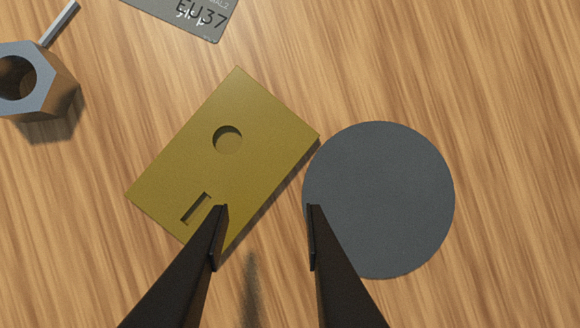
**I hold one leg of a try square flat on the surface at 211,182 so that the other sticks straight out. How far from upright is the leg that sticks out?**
0 degrees

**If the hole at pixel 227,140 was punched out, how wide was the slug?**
0.7 inches

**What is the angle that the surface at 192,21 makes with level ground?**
0 degrees

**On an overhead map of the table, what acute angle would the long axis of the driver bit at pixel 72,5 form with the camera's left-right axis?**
55 degrees

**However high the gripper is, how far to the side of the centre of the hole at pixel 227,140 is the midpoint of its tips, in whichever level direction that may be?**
1.7 inches

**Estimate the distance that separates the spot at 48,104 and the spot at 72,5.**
2.5 inches

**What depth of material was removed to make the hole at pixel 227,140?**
0.2 inches

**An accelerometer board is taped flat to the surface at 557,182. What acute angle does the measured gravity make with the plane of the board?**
90 degrees

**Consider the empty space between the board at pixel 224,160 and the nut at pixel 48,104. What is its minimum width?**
2.3 inches

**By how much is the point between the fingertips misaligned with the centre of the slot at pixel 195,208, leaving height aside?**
1.6 inches

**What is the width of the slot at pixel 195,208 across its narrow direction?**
0.2 inches

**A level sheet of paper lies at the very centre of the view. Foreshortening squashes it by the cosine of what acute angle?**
5 degrees

